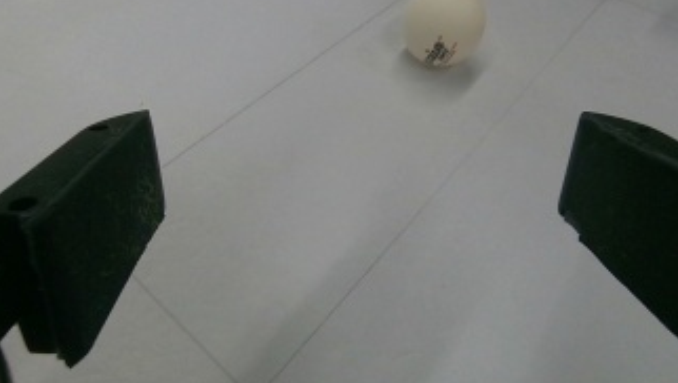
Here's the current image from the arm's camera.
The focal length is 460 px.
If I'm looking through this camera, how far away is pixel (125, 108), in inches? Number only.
8.0
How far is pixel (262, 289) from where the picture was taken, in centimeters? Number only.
15.7
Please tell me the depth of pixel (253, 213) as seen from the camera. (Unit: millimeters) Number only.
175
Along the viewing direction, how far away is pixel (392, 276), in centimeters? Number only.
16.3
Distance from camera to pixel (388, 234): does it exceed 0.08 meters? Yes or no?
yes
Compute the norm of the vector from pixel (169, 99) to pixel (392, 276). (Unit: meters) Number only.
0.129
